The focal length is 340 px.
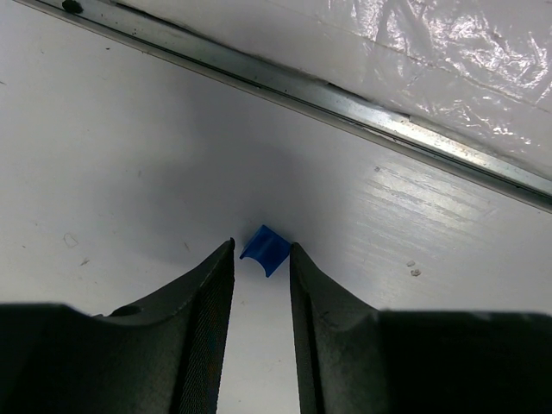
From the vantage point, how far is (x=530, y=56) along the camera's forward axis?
10.5 cm

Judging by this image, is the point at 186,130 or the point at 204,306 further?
the point at 186,130

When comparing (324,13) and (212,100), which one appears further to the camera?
(212,100)

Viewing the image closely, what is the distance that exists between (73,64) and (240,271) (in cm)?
11.1

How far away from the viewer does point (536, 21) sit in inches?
3.99

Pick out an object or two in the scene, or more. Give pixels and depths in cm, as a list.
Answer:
- blue lego (266,248): 14.9 cm
- table (130,147): 14.3 cm

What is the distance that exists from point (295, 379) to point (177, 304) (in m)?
0.13

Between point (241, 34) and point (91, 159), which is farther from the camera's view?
point (91, 159)

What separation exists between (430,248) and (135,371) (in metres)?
0.12

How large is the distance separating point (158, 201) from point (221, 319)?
61mm

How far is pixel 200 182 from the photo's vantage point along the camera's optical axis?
0.476 ft

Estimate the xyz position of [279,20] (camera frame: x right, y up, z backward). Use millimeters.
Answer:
(1, 63, -111)

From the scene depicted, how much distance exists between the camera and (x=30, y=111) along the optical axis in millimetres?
144

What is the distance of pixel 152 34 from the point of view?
0.406ft

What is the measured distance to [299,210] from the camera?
0.14 meters

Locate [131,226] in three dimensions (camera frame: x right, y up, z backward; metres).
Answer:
(-0.068, -0.008, -0.159)

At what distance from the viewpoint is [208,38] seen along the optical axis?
119 mm

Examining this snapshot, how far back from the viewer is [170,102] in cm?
13.3
